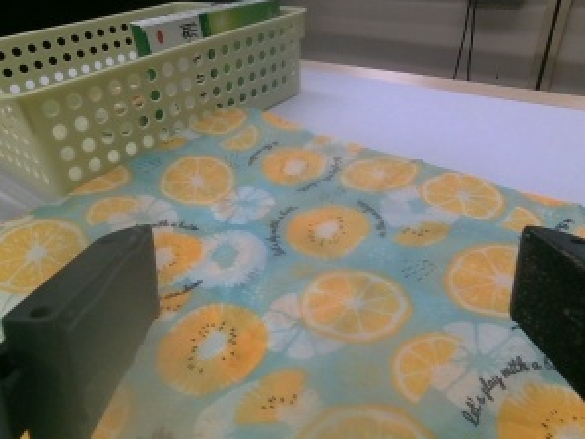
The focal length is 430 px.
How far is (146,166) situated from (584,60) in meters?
1.46

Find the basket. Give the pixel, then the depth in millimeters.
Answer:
(105,81), 283 millimeters

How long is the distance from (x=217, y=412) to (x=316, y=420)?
37 mm

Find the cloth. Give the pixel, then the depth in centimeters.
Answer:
(322, 268), 22.2 centimeters

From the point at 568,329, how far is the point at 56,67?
1.629 ft

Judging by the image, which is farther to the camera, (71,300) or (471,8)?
(471,8)

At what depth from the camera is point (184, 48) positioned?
1.049ft

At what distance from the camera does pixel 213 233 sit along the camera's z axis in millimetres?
255

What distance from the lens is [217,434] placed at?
0.15m

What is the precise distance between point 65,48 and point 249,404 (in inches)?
17.00

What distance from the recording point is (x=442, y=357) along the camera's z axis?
0.556 ft

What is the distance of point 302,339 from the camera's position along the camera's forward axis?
18.5 cm

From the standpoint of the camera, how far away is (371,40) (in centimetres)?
160.8

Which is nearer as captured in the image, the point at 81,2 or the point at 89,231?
the point at 89,231

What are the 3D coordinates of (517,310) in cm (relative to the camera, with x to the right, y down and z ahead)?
(4.8, 1.9, 9.1)

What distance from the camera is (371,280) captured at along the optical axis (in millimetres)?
211

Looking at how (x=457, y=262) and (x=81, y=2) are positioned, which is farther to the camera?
(x=81, y=2)

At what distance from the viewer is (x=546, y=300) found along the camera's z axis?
82 mm

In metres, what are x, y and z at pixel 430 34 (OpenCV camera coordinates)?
(0.480, -0.645, 1.479)
